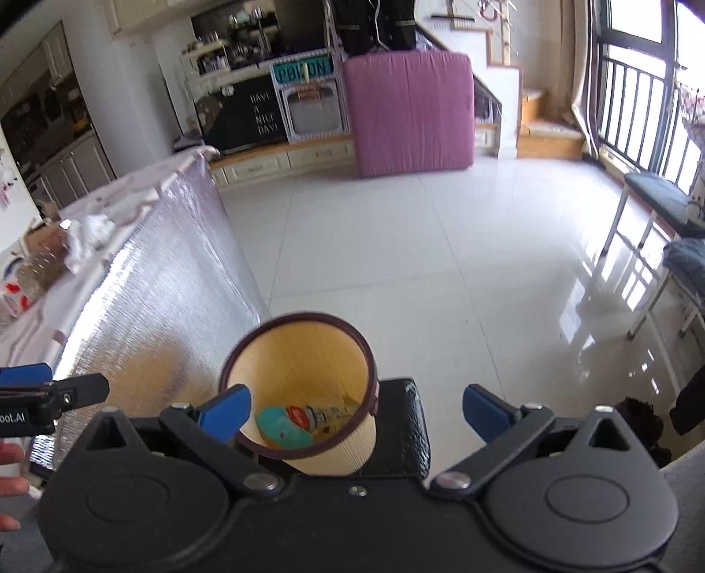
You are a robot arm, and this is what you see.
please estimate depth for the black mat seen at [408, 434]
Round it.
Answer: approximately 0.6 m
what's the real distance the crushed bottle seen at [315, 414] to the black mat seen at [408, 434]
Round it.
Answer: approximately 0.2 m
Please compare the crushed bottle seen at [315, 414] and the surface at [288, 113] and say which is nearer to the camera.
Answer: the crushed bottle seen at [315, 414]
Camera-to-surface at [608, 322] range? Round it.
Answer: approximately 1.0 m
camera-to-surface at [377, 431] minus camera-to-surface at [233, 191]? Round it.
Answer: approximately -1.5 m
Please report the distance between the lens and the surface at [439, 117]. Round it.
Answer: approximately 1.6 m
